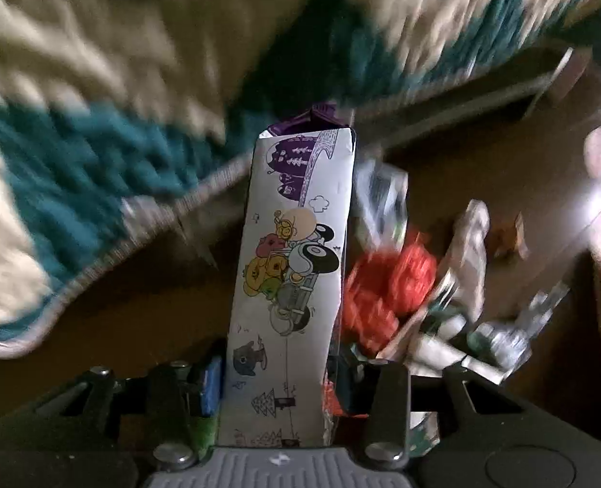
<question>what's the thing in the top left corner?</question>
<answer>a fluffy teal and cream rug or blanket</answer>
<question>Which is closer: the tall white carton @ [297, 277], the crumpled red wrapper @ [389, 286]?</question>
<answer>the tall white carton</answer>
<question>Depth check: which is nearer the camera, the spot at [415, 318] or the brown floor @ [451, 181]?</question>
<answer>the spot at [415, 318]</answer>
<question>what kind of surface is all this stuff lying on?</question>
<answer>a dark brown floor</answer>
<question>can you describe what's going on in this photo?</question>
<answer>a black gripper is reaching around a long white carton printed with cartoon characters on a motorbike. to the right there's a clutter of crumpled wrappers and bits of plastic, including something bright red. a teal and cream fluffy textile fills the top left.</answer>
